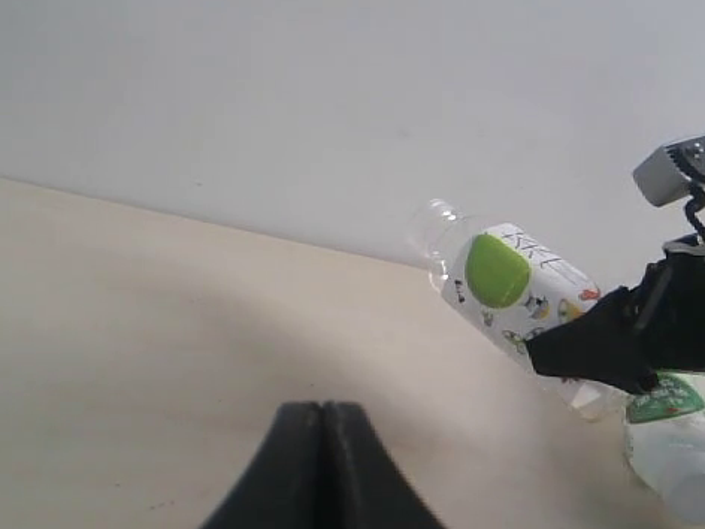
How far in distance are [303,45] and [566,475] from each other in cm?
40.7

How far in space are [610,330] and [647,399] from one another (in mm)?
86

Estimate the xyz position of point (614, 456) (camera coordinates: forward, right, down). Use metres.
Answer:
(0.530, 0.184, 0.135)

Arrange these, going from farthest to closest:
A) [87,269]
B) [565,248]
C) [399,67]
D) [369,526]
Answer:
[565,248] → [399,67] → [87,269] → [369,526]

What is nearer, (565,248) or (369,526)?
(369,526)

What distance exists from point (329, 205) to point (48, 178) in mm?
268

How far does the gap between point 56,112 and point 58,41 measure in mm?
65

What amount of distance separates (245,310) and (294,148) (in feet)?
0.601

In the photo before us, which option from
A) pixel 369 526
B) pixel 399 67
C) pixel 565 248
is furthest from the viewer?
pixel 565 248

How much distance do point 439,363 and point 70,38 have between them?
416mm

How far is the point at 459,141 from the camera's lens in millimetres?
698

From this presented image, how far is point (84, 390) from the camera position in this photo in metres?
0.447

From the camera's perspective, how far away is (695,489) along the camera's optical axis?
1.391 ft

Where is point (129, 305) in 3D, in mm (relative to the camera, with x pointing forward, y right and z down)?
(543, -167, 31)

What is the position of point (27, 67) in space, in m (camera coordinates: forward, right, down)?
(0.636, -0.284, -0.172)

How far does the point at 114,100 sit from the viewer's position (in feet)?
2.149

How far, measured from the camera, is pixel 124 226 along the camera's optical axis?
660 mm

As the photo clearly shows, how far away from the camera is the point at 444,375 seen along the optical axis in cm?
56.9

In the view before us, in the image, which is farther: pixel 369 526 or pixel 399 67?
pixel 399 67

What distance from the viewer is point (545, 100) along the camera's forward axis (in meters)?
0.684

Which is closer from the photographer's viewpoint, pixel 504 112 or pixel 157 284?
pixel 157 284

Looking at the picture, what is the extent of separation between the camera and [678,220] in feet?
2.478

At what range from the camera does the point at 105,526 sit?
361mm
